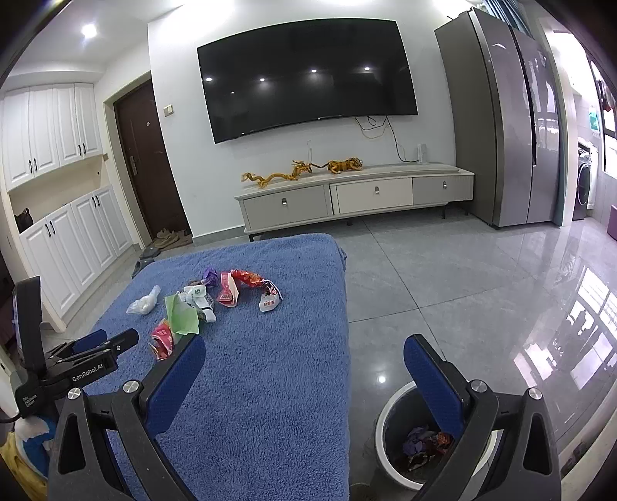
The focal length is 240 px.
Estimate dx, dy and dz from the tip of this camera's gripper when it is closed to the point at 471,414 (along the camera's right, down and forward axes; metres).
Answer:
(0.055, 0.013, -0.076)

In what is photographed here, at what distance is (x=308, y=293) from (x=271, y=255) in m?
0.172

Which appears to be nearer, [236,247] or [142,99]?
[236,247]

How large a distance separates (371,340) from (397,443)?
0.452 m

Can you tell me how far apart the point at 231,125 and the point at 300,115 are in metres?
0.508

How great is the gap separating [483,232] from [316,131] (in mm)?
1453

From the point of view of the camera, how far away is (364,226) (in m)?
1.717

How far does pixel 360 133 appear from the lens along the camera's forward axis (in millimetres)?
1574

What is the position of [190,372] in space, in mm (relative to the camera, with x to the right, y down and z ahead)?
(-53, 49, 95)

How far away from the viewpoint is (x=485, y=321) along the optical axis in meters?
0.765

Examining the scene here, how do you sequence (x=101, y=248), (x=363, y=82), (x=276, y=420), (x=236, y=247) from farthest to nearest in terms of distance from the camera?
(x=101, y=248) → (x=363, y=82) → (x=236, y=247) → (x=276, y=420)

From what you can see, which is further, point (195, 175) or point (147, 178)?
point (147, 178)

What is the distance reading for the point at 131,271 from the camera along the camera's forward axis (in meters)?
1.955

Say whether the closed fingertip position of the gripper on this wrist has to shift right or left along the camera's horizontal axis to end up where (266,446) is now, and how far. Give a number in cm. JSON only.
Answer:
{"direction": "left", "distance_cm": 3.9}

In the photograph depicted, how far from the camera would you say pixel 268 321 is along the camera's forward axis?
1.141 ft

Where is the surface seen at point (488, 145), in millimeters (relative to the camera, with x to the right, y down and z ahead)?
(1331, -895, 1154)

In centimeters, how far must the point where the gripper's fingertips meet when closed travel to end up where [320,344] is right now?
17.7

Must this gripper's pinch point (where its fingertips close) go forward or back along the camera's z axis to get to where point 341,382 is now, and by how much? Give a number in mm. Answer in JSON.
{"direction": "forward", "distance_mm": 113}

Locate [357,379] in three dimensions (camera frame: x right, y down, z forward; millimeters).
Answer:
(178, 372, 721)

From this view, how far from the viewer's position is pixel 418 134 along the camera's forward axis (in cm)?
155.2

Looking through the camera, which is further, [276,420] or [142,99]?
[142,99]

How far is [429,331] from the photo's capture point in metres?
0.819

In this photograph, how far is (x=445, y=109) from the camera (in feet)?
4.605

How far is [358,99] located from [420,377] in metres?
1.854

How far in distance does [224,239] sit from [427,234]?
163.3cm

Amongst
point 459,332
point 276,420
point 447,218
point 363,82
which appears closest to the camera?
point 276,420

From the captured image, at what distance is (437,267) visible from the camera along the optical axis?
3.759ft
